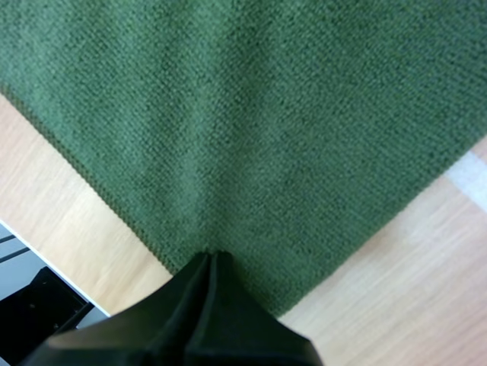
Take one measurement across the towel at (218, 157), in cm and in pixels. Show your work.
Real size ≈ 14.2 cm
Edge pixels: (65, 157), (459, 157)
Size in the image = 459 - 65 = 394 px
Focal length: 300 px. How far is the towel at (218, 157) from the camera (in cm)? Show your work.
Distance = focal length × real size / size in the image = 300 × 14.2 / 394 = 10.8 cm
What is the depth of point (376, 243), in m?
0.111
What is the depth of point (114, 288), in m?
0.132
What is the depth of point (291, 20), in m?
0.093
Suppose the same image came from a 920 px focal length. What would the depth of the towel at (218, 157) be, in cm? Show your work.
Distance = focal length × real size / size in the image = 920 × 14.2 / 394 = 33.2 cm
